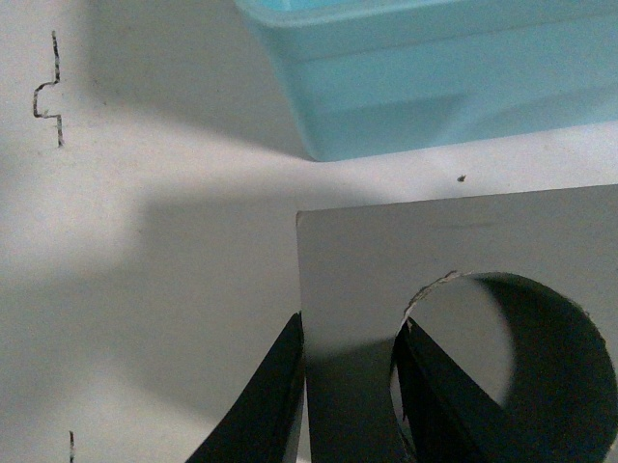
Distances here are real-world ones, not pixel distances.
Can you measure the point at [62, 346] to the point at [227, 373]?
8.1 centimetres.
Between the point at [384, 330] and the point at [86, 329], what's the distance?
15.5 centimetres.
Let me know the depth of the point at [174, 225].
18.9 centimetres.
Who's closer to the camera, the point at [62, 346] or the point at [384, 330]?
The point at [384, 330].
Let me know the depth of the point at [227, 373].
17.2 centimetres.
